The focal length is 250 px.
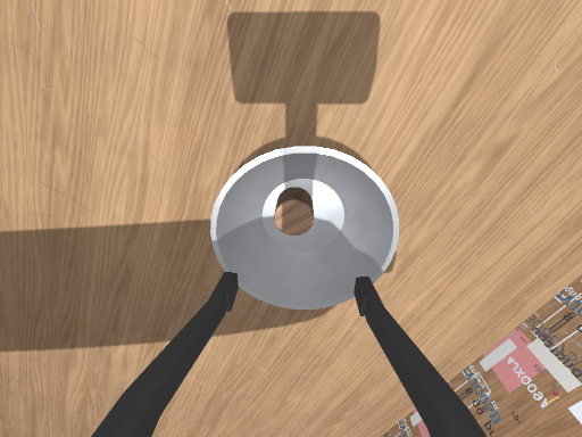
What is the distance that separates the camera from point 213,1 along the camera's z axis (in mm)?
120

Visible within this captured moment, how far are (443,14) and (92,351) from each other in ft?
1.182

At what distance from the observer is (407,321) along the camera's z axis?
208 mm

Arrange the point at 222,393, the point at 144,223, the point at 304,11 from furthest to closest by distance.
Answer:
the point at 222,393 > the point at 144,223 > the point at 304,11

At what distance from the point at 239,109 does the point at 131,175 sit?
82 millimetres

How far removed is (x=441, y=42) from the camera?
124mm

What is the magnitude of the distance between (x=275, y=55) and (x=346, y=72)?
3.7 centimetres

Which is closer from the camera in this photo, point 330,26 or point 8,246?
point 330,26

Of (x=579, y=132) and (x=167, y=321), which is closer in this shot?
(x=579, y=132)

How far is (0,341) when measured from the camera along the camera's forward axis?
23.7cm

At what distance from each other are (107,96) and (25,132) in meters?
0.059

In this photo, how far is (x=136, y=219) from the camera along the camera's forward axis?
174 mm

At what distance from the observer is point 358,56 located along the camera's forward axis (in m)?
0.128

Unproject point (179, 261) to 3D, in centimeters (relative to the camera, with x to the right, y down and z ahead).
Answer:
(-8.3, 3.2, 18.8)

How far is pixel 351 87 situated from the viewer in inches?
5.27

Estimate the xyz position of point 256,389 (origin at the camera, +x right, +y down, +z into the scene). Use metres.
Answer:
(-0.035, 0.174, 0.257)

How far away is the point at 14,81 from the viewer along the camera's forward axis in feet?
0.453
